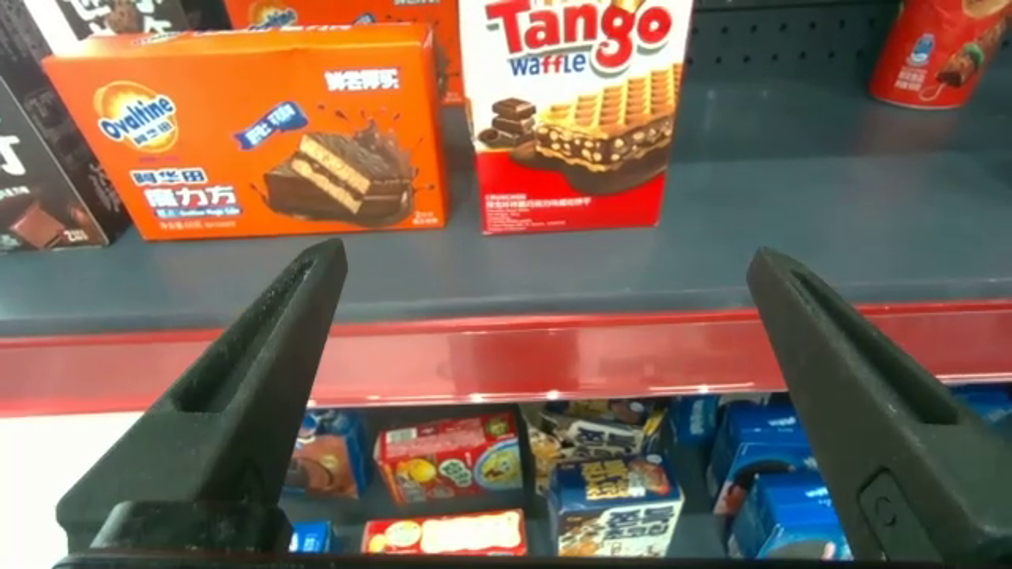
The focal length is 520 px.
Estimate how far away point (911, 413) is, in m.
0.08
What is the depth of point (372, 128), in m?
0.25
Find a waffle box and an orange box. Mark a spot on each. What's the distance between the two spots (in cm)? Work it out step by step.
Waffle box: pixel (577, 109), depth ≈ 24.0 cm
Orange box: pixel (253, 135), depth ≈ 25.3 cm
Difference in the image plane ≈ 15.7 cm
Depth difference = 25.3 - 24.0 = 1.3 cm
Straight-line distance = sqrt(difference in the image plane^2 + depth difference^2) = sqrt(15.7^2 + 1.3^2) = 15.8 cm
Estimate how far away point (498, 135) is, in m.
0.25
